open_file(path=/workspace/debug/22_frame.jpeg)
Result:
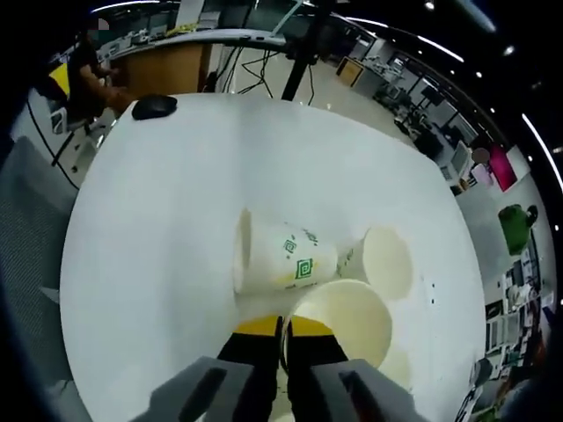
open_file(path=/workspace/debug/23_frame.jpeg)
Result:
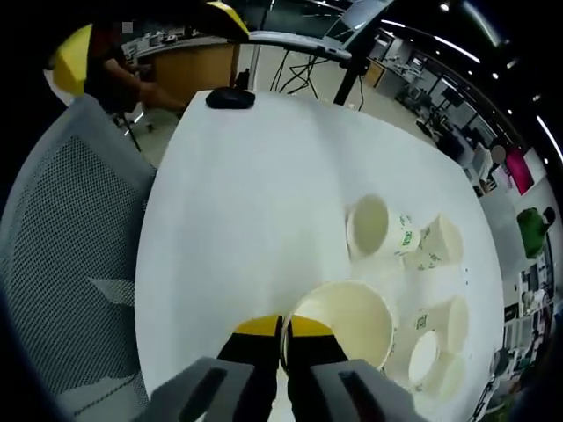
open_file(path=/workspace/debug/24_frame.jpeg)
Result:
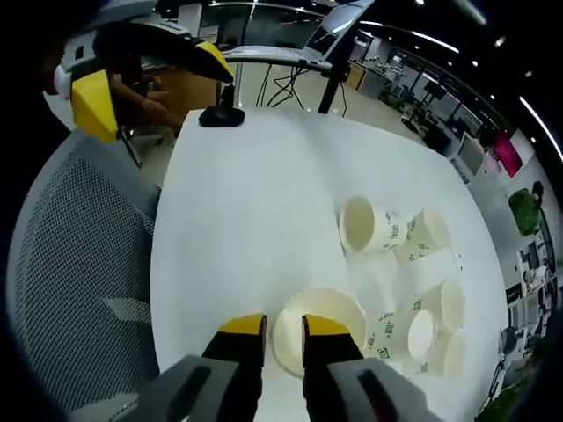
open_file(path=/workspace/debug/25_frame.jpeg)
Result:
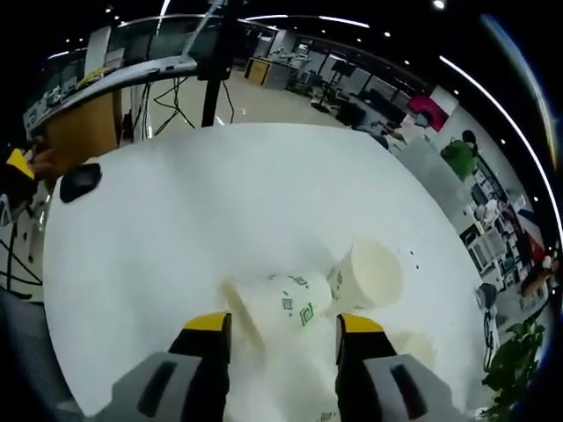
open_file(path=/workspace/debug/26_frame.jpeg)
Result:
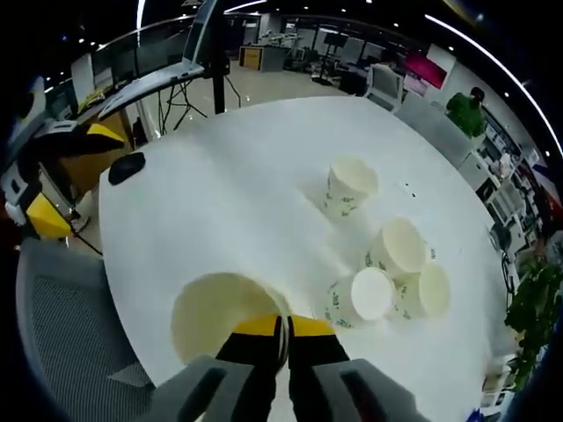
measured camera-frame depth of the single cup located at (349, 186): 21.5 cm
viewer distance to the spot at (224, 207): 26.8 cm
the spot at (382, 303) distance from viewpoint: 14.3 cm
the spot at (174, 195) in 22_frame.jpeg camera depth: 19.3 cm
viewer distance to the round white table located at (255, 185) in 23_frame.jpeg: 22.6 cm
